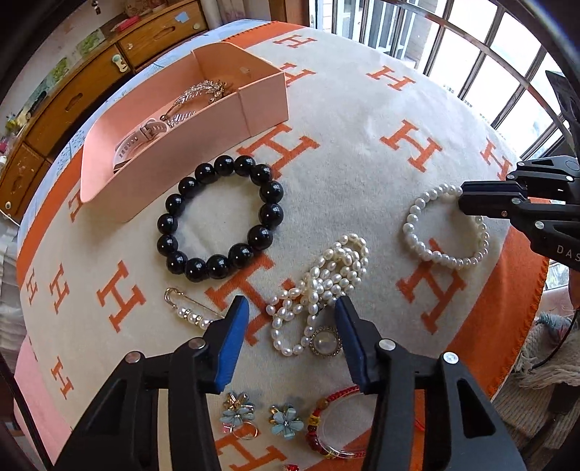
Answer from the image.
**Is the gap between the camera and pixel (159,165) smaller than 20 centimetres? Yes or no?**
Yes.

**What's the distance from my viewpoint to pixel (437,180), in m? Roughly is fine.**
0.14 metres.

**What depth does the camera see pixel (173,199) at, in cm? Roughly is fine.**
14 centimetres.

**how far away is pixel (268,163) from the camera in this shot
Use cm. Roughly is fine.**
16 centimetres.

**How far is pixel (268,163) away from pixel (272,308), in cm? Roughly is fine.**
10 centimetres.

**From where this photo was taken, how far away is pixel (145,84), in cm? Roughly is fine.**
15 centimetres.

